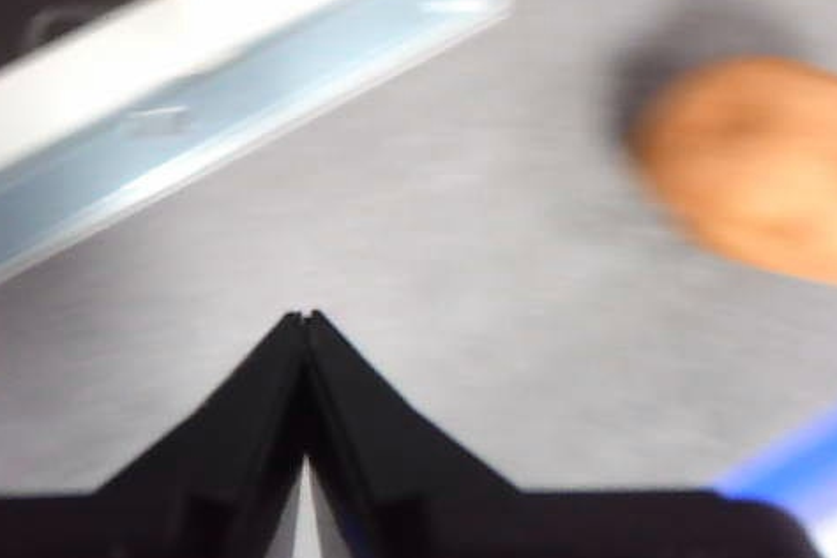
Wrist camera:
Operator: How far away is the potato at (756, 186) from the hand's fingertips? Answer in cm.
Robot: Roughly 18.3 cm
